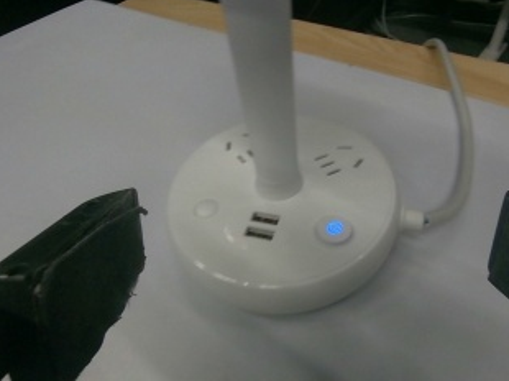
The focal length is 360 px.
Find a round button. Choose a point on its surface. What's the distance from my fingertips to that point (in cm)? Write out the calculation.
Where the fingertips would meet: at (306, 211), depth ≈ 11.2 cm
Round button: at (334, 227), depth ≈ 15.9 cm
Ahead = object depth - fingertip depth = 15.9 - 11.2 = 4.7 cm
Right of the fingertips ≈ 1.6 cm
Down from the fingertips ≈ 1.1 cm
Distance = sqrt(ahead^2 + right^2 + down^2) = sqrt(4.7^2 + 1.6^2 + 1.1^2) = 5.1 cm
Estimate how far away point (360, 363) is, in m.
0.148
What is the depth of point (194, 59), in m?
0.337
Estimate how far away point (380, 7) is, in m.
1.757
